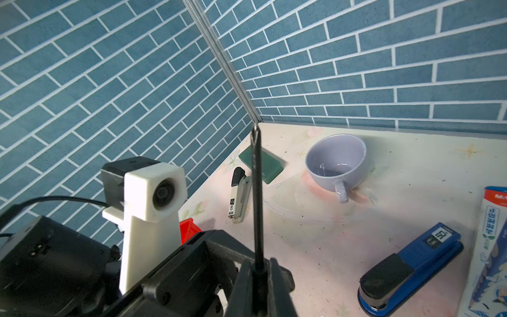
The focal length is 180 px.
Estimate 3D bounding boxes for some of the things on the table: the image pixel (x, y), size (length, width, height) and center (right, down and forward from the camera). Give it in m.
purple mug: [337, 163]; [0.135, 0.118, 0.079]; [0.182, 0.026, 0.383] m

